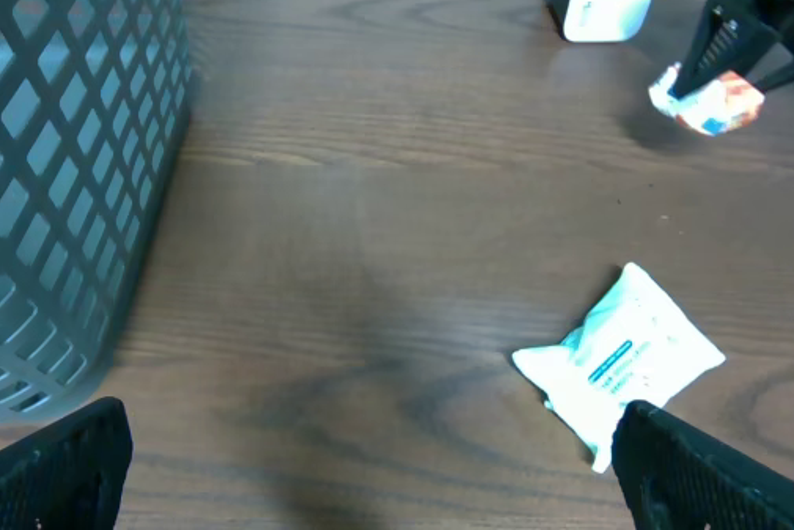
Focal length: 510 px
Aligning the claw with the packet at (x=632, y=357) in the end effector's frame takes 17 cm to the right and 14 cm down.
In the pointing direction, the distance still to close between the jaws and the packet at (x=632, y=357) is 19 cm.
